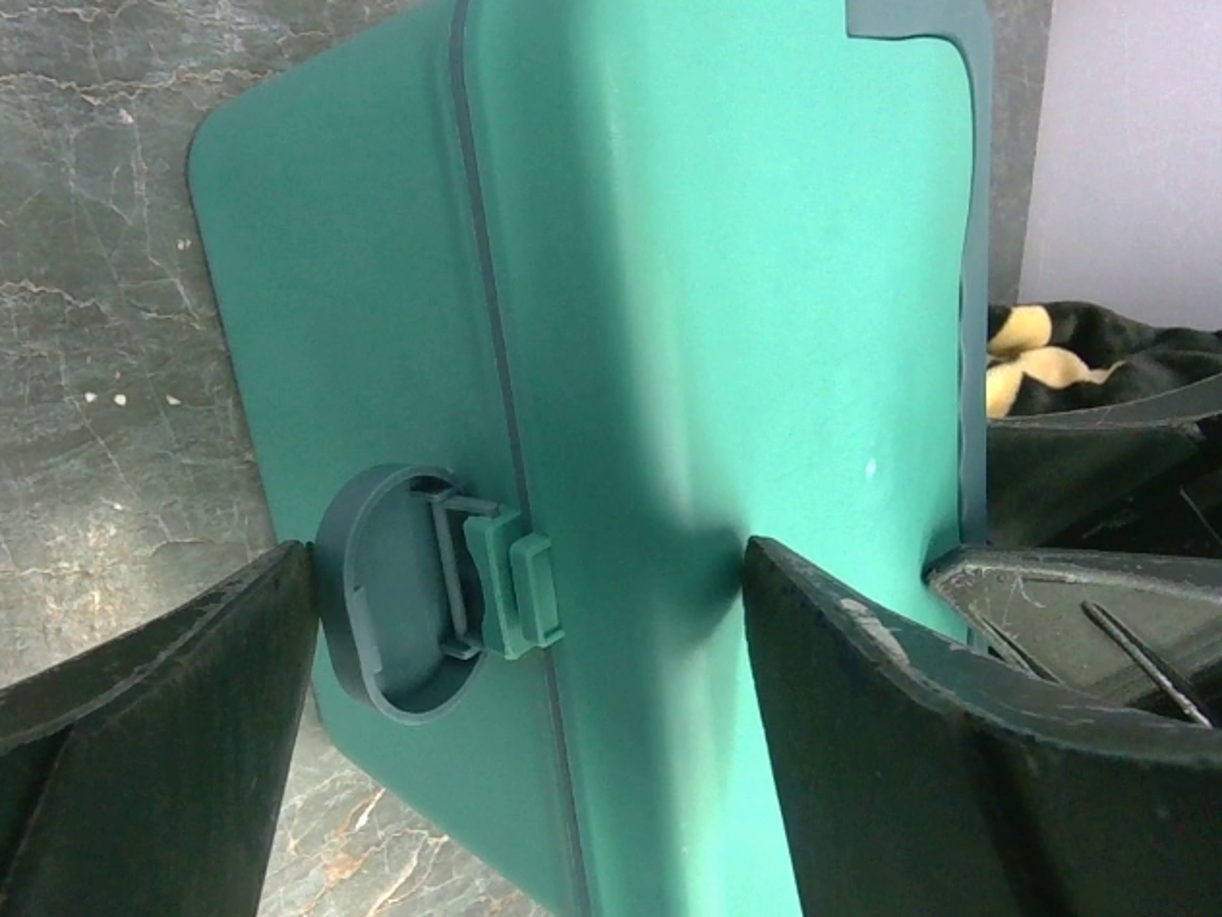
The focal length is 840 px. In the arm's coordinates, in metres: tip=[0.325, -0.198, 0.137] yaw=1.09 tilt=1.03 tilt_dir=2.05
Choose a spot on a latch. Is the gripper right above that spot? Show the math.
Latch: pixel (432, 563)
Going straight down, the gripper lands at: (528, 559)
Error right in the picture ~ -0.010 m
Error up in the picture ~ -0.002 m
Picture right, in the arm's axes = (cos(yaw), sin(yaw)) = (cos(1.09), sin(1.09)) = (0.462, 0.887)
Picture up, in the arm's axes = (-sin(yaw), cos(yaw)) = (-0.887, 0.462)
Move = error right * picture right + error up * picture up = -0.010 * (0.462, 0.887) + (-0.002) * (-0.887, 0.462) = (-0.003, -0.010) m
New position = tip + move = (0.325, -0.198) + (-0.003, -0.010) = (0.322, -0.208) m
Length of the move = sqrt((-0.003)**2 + (-0.010)**2) = 0.010 m
Lined up (within 0.02 m)? 0.010 < 0.02, so yes
